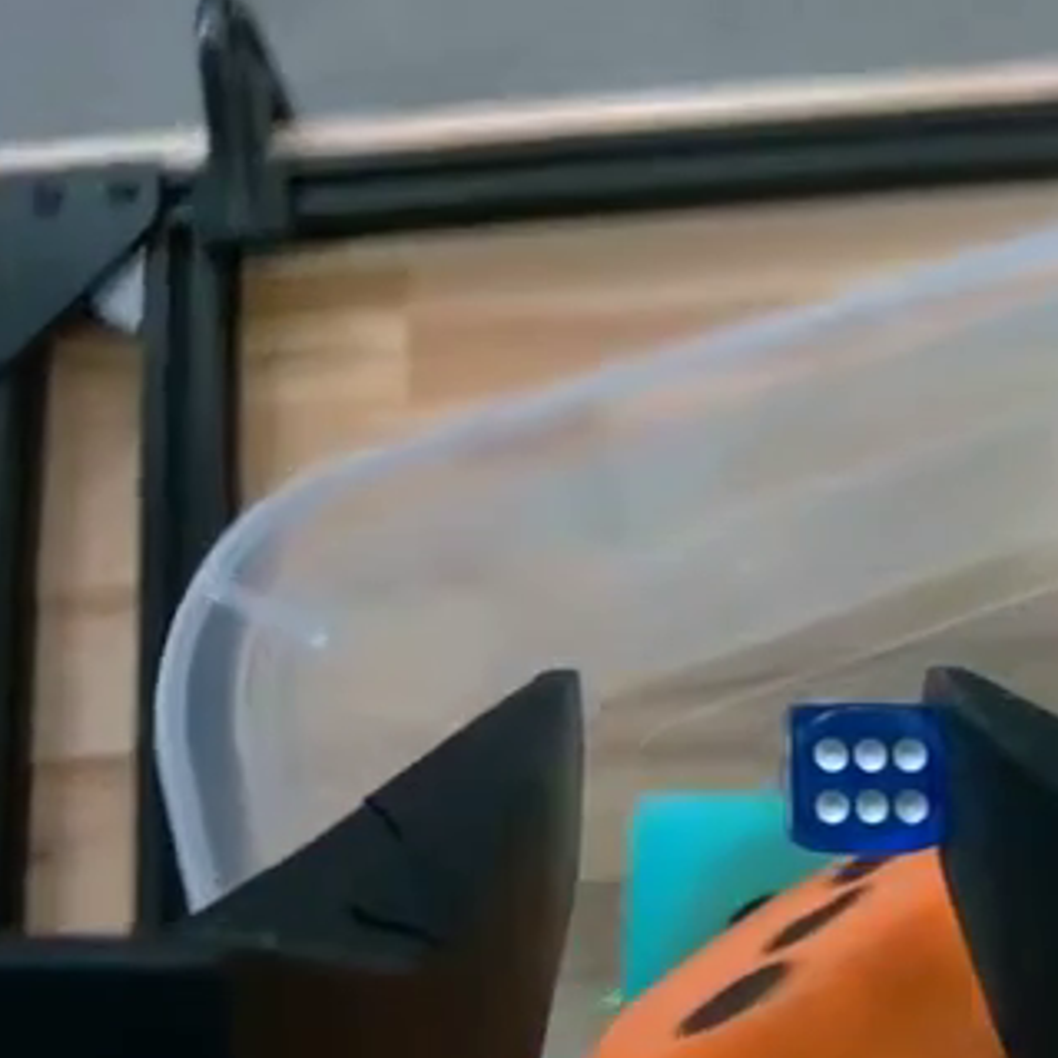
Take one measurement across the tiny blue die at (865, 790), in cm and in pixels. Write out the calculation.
True span ≈ 1.4 cm
Opposite edges: (865, 704), (865, 857)
Apparent span = 857 - 704 = 153 px
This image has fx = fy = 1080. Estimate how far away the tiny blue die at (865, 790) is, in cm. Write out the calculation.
Depth = focal length * true span / apparent span = 1080 * 1.4 / 153 = 9.9 cm
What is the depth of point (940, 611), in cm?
29.2
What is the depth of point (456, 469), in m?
0.300
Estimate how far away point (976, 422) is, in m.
0.306
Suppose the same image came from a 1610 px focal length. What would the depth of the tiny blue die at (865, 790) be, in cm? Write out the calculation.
Depth = focal length * true span / apparent span = 1610 * 1.4 / 153 = 14.7 cm
